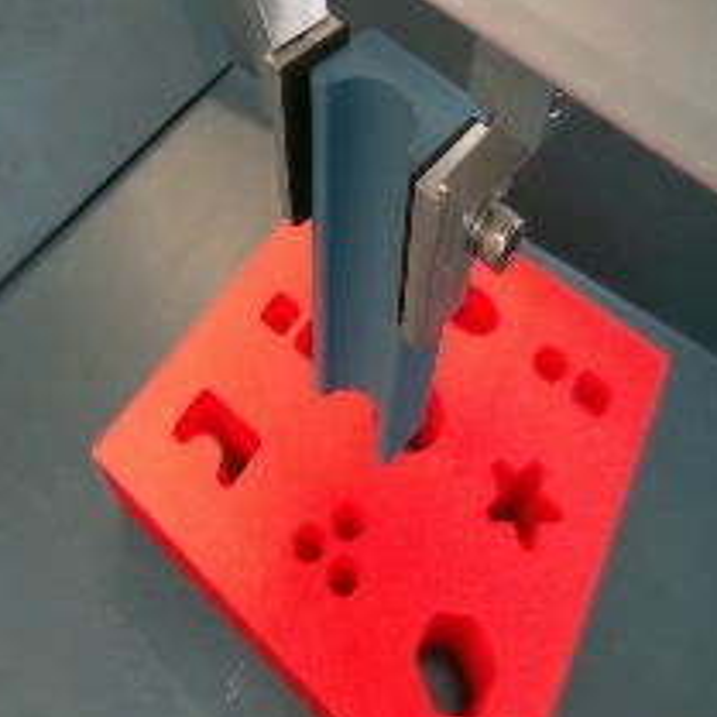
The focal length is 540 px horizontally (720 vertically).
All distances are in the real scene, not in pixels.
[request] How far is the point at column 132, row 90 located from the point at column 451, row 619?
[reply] 38.8cm.
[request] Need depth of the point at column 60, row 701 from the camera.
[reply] 26.4cm.
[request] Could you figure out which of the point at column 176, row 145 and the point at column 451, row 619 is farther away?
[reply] The point at column 176, row 145.
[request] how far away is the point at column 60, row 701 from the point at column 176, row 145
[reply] 31.8cm.
